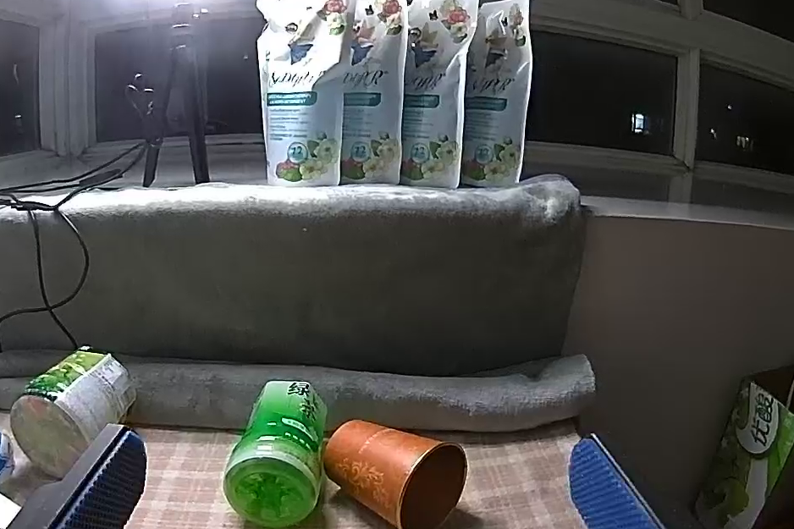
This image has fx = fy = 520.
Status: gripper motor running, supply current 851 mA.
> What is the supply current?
The supply current is 851 mA.
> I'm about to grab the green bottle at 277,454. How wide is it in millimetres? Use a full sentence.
Measured across, the green bottle at 277,454 comes to 61 millimetres.
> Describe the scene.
Several containers lie on their sides on a checked cloth, between the blue pads of a gripper. Behind them is a ledge draped in fabric with a row of floral pouches standing on top. The windows at the back are dark, so it looks like night outside.
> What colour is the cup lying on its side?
Orange-brown
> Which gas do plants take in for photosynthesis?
Carbon dioxide
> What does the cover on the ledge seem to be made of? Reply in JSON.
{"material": "soft fabric"}
